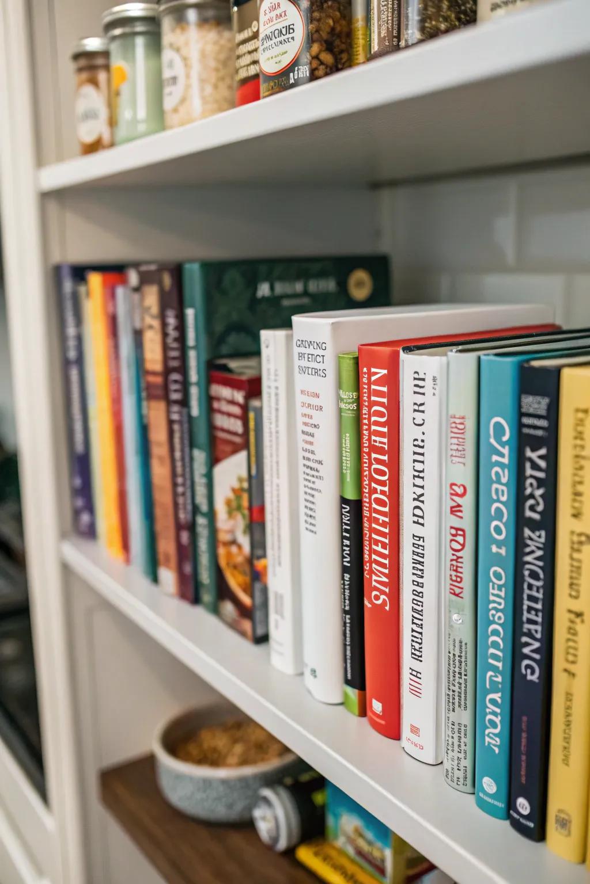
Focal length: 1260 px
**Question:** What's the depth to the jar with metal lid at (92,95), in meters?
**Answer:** 1.081

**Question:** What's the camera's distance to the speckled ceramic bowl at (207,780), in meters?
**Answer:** 1.121

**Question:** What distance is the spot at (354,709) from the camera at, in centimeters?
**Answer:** 85.1

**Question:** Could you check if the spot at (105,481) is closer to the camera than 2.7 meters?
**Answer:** Yep

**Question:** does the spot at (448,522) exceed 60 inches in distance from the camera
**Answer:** Nope

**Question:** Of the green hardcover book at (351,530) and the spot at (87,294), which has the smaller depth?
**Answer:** green hardcover book at (351,530)

